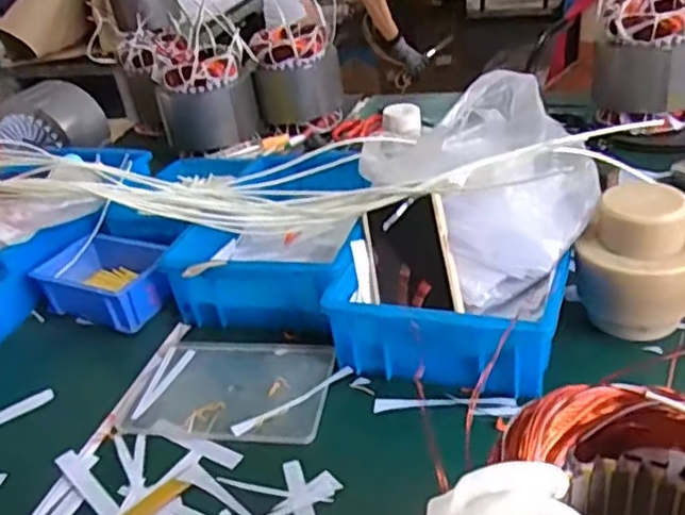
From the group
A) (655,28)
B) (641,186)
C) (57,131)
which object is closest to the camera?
(641,186)

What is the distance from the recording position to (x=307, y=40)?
1139 millimetres

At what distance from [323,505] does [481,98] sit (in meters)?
0.405

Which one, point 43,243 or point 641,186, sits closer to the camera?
point 641,186

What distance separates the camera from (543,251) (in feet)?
2.051

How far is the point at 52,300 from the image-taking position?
777 mm

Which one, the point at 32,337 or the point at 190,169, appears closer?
the point at 32,337

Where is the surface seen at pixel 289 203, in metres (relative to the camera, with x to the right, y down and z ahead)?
(-0.058, -0.059, 0.765)

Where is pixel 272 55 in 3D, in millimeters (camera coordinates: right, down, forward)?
(-112, -324, 1127)

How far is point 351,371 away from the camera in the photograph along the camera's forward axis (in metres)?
0.647

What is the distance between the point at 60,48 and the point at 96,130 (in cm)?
60.9

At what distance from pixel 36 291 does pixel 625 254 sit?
630mm

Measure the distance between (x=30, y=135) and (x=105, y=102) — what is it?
82.7 centimetres

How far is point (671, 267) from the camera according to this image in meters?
0.602

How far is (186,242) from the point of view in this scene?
0.763m

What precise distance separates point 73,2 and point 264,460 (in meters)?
1.414

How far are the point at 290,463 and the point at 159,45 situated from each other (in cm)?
94.9

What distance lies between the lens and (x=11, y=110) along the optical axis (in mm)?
1094

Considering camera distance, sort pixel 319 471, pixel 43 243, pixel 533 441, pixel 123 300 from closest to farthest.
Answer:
pixel 533 441, pixel 319 471, pixel 123 300, pixel 43 243

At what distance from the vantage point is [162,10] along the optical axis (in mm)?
1709

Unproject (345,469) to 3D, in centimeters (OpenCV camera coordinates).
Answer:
(0.2, 16.9, 55.9)

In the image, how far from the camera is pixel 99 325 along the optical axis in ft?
2.514

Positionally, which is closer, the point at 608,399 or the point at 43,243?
the point at 608,399
